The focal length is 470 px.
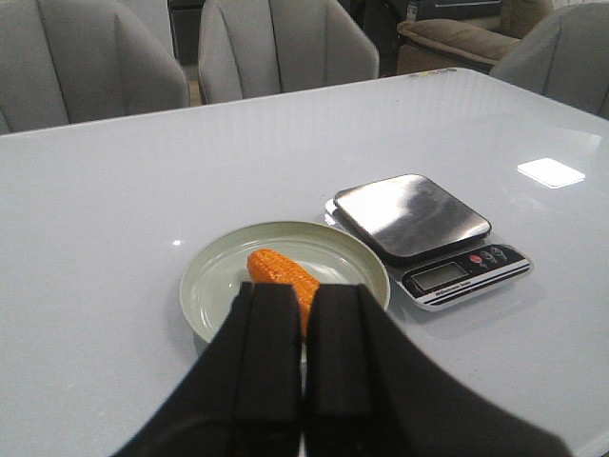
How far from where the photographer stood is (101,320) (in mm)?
439

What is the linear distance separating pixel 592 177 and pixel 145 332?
0.64 metres

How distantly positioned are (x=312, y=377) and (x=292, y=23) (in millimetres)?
1251

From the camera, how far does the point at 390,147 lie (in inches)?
30.12

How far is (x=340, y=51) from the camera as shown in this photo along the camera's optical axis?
4.036 ft

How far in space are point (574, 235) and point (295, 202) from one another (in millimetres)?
342

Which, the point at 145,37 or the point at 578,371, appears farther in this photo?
the point at 145,37

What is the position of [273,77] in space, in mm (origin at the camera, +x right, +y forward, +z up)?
(-85, 1253, 348)

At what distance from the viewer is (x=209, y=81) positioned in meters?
1.09

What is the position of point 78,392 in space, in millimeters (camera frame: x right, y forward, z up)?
(-180, 374, -147)

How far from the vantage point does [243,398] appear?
75 mm

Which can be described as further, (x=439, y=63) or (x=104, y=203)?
(x=439, y=63)

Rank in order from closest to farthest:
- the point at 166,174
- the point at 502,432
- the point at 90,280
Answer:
the point at 502,432
the point at 90,280
the point at 166,174

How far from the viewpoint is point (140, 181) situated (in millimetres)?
662

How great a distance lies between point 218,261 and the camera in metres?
0.49

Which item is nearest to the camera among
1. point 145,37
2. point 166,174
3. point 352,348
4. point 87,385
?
point 352,348

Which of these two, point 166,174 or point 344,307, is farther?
point 166,174

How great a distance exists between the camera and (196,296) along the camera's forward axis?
0.44 meters

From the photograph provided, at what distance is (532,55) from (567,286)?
758 mm

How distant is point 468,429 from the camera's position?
6.4 centimetres

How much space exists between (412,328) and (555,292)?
0.16 meters

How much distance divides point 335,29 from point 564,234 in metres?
0.86

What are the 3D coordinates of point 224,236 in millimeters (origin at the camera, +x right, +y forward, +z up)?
(-87, 499, -31)
